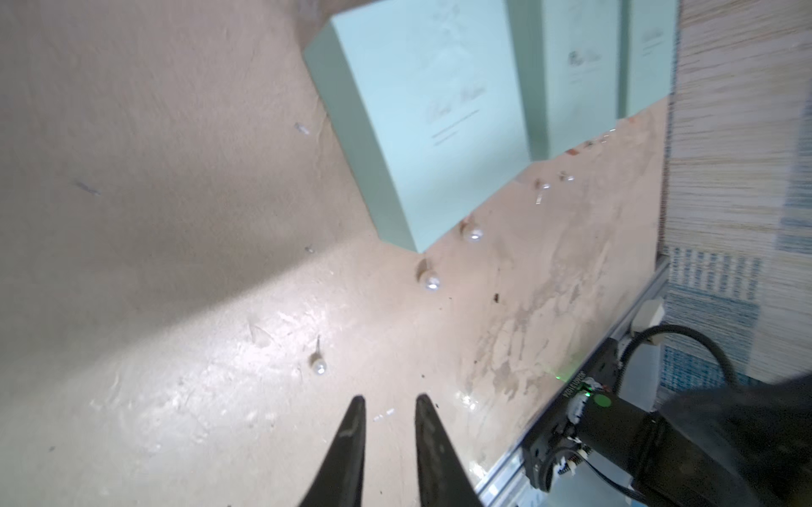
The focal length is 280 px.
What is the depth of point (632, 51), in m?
0.205
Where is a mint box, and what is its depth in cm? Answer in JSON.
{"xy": [439, 110], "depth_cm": 12.0}
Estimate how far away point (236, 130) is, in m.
0.112
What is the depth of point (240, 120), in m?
0.112
